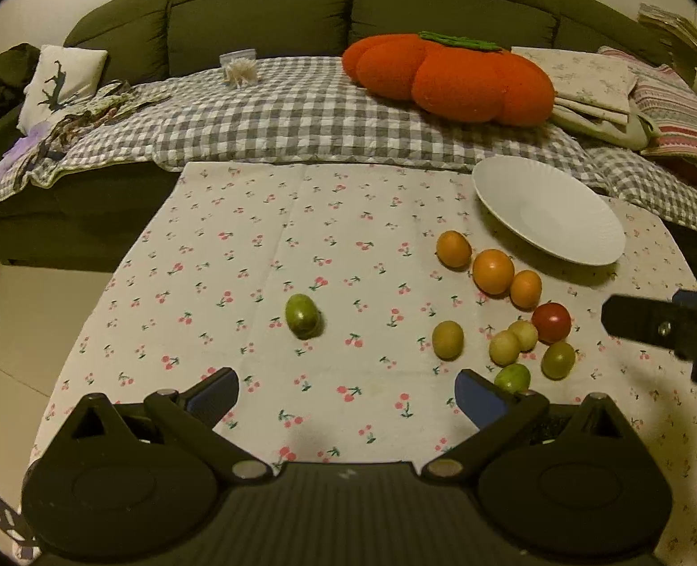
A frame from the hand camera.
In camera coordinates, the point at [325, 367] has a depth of 25.0 cm.
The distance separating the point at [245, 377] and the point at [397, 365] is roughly 11.8 cm.
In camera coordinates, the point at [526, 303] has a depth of 27.5 cm.
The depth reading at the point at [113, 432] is 6.1 cm.
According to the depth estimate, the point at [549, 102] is 39.0 cm from the camera.
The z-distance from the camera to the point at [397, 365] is 25.0 cm.
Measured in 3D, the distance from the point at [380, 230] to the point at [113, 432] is 31.8 cm.
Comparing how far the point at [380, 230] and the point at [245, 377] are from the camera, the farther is the point at [380, 230].
